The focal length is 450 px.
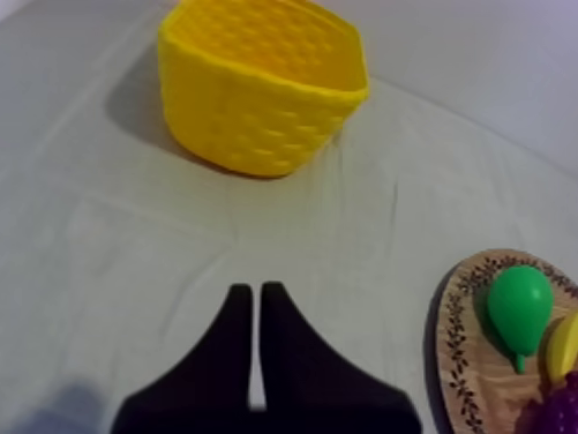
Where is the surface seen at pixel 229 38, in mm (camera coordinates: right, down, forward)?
(-72, -222, 522)

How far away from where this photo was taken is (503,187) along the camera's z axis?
0.61m

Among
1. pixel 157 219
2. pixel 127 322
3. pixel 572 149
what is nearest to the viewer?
pixel 127 322

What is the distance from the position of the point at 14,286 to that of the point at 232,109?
0.23 meters

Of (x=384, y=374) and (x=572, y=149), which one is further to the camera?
(x=572, y=149)

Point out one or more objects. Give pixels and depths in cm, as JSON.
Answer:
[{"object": "basket", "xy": [262, 82], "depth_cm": 34.0}, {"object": "pear", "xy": [519, 307], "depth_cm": 37.2}]

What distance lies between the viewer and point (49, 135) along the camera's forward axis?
1.302 ft

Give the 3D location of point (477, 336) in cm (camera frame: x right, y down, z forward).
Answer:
(18.0, 11.2, 38.7)

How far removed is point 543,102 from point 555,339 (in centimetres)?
45.9

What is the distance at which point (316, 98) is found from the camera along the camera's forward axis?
0.36 metres

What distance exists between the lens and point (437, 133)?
0.65 metres

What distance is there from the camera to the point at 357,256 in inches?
16.35

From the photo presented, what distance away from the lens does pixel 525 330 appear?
14.54 inches

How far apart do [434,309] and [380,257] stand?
7.3cm

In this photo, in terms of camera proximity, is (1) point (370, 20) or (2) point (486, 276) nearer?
(2) point (486, 276)

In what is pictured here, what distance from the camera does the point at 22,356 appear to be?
0.819 feet

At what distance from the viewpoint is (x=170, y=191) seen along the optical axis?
15.68 inches

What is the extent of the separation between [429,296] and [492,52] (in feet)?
1.49
